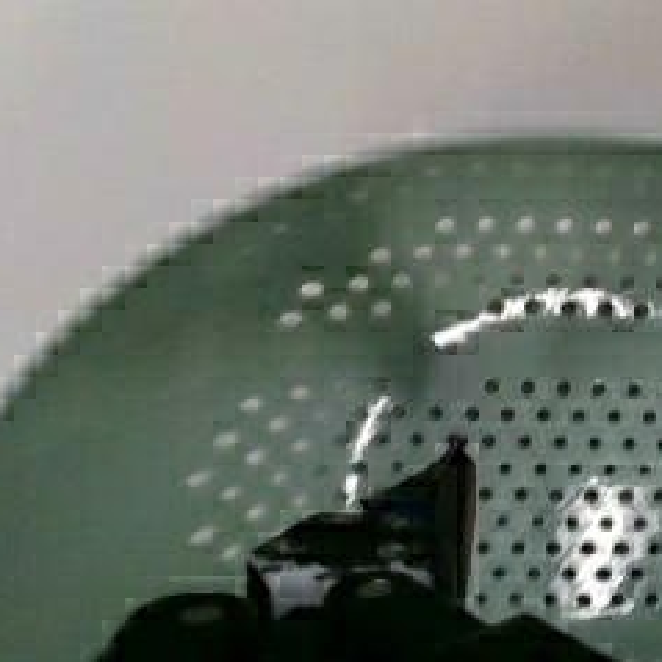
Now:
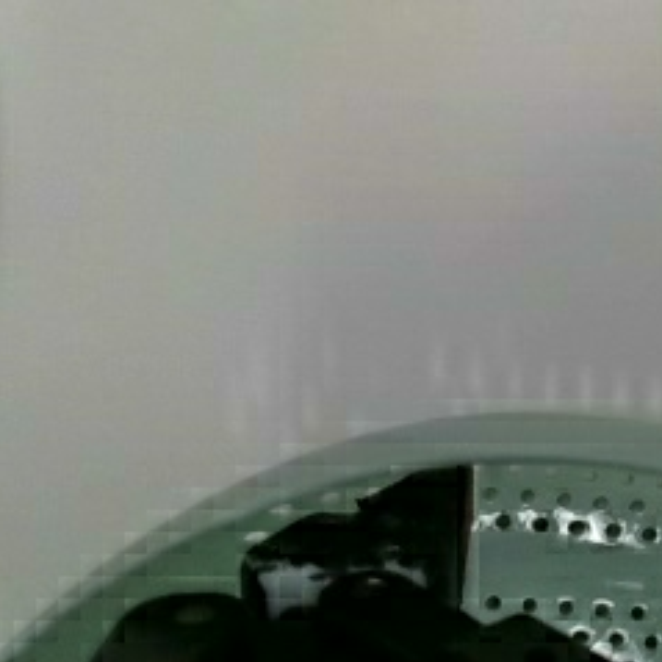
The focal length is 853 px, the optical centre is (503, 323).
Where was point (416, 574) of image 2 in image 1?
on the gripper
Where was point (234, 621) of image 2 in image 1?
on the gripper
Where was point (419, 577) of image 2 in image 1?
on the gripper
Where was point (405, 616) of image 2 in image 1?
on the gripper
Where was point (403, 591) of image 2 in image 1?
on the gripper
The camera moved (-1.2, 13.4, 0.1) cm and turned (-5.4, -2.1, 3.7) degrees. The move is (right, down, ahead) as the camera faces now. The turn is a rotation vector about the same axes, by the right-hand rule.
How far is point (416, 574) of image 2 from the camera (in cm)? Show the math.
Match in image 1: it moves with the camera, so can't triangulate
Depth ≈ 11.0 cm
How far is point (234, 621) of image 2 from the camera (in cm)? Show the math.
Match in image 1: it moves with the camera, so can't triangulate
Depth ≈ 9.3 cm
